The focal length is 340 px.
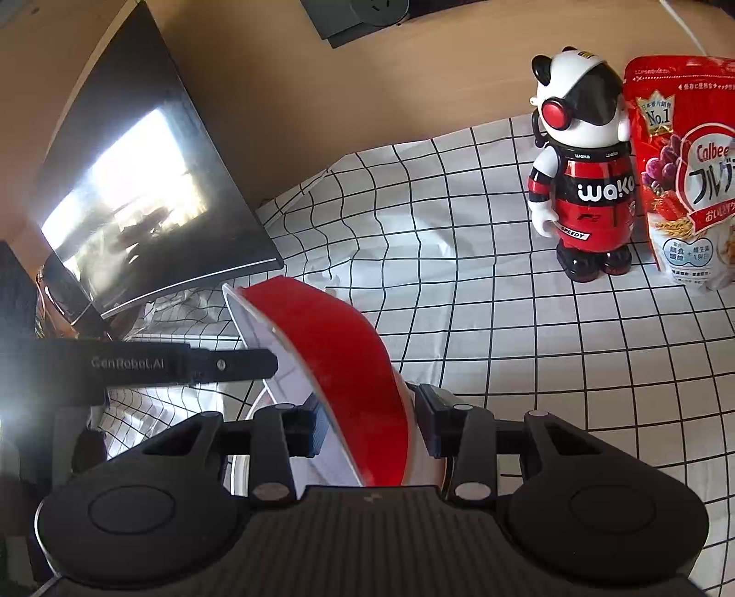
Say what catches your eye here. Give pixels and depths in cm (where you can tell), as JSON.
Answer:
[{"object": "dark monitor", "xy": [138, 193], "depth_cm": 42.3}, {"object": "red Calbee cereal bag", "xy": [689, 184]}]

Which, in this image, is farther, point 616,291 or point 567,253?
point 567,253

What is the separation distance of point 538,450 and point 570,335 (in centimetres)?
28.9

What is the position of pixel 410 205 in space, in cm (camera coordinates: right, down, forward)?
(5.2, -12.7, 41.6)

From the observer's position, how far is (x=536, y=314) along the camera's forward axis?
33.9 cm

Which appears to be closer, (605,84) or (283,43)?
(605,84)

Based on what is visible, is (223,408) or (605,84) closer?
(605,84)

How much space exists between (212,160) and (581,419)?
472 millimetres

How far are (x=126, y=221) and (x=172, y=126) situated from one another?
24.5 cm

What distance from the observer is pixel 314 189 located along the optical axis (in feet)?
1.48

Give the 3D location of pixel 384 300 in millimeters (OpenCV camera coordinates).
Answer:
(20, -10, 454)

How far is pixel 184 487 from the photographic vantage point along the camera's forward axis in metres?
0.05

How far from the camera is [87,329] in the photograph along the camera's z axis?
758mm

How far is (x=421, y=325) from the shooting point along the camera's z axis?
40.1 cm

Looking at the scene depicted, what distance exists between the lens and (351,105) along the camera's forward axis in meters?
0.38

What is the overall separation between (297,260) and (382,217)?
16.7cm

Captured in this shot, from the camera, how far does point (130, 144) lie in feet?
1.18

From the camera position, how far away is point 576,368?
279mm
